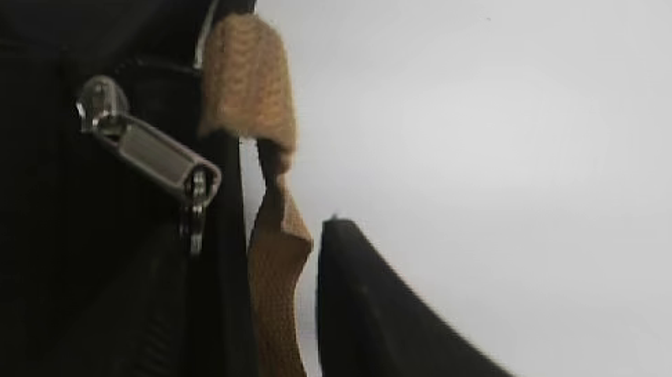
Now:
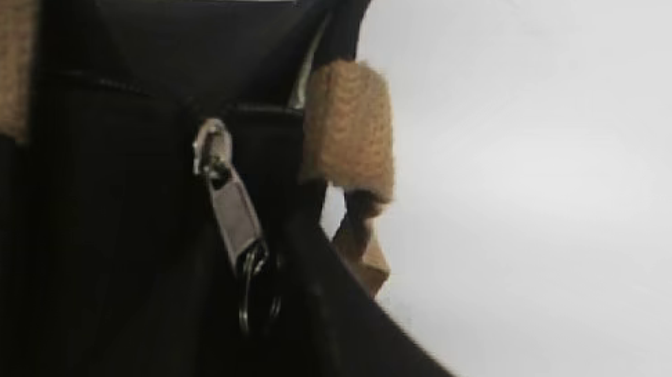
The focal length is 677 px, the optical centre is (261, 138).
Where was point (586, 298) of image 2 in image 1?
[520, 241]
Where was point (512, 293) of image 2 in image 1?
[449, 242]
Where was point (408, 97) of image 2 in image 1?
[336, 60]
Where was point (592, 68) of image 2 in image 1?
[511, 19]
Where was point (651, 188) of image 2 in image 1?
[575, 130]
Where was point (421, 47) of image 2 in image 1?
[345, 10]
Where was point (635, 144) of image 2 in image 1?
[557, 89]
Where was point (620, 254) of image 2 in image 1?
[549, 196]
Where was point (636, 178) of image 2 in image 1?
[560, 122]
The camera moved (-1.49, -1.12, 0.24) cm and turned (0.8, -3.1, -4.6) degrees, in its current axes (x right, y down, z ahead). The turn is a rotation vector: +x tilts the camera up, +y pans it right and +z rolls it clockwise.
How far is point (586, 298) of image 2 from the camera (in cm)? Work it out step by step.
In image 1: (520, 241)
Lens distortion: small
Corrected for the turn = (520, 241) rotated by (-0.8, 3.1, 4.6) degrees = (554, 276)
Disparity in x = 554 − 586 = -32 px
Pixels from centre = 554 − 261 = 293 px
Depth = (focal length × move right − pixels from centre × move ahead) ÷ disparity = (677 × (-1.49) − 293 × 0.24) ÷ (-32) = (-1008.73 − 70.32) ÷ (-32) = -1079.05 ÷ (-32) = 33.7 cm
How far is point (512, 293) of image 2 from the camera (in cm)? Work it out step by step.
In image 1: (449, 242)
Lens distortion: small
Corrected for the turn = (449, 242) rotated by (-0.8, 3.1, 4.6) degrees = (480, 270)
Disparity in x = 480 − 512 = -32 px
Pixels from centre = 480 − 261 = 219 px
Depth = (focal length × move right − pixels from centre × move ahead) ÷ disparity = (677 × (-1.49) − 219 × 0.24) ÷ (-32) = (-1008.73 − 52.56) ÷ (-32) = -1061.29 ÷ (-32) = 33.2 cm
